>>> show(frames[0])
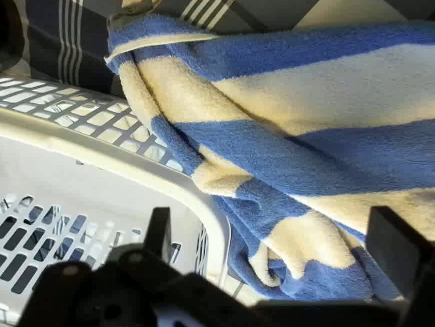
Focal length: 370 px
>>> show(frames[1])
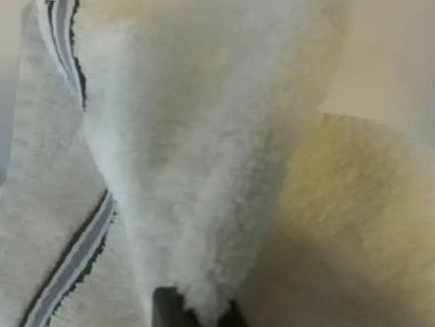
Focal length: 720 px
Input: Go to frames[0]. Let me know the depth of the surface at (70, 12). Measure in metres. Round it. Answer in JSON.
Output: {"value_m": 0.58}
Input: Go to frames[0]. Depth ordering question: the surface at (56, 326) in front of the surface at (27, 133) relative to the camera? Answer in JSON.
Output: {"value": true}
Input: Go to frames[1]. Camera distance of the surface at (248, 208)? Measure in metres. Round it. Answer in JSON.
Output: {"value_m": 0.16}
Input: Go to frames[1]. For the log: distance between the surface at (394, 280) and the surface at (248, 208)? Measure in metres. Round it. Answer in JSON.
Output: {"value_m": 0.04}
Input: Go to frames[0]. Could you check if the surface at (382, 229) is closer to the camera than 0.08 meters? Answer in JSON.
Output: {"value": false}
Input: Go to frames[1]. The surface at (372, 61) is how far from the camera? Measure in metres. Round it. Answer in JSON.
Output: {"value_m": 0.32}
